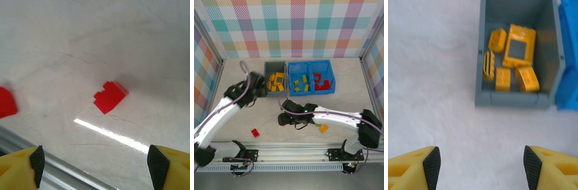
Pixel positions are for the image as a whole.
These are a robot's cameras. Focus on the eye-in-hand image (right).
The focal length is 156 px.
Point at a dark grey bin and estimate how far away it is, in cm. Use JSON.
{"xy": [514, 99], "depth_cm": 30.3}
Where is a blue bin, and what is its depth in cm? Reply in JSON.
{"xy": [572, 79], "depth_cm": 28.0}
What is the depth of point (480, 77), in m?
0.276
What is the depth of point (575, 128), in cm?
34.9
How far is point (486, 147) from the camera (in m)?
0.330
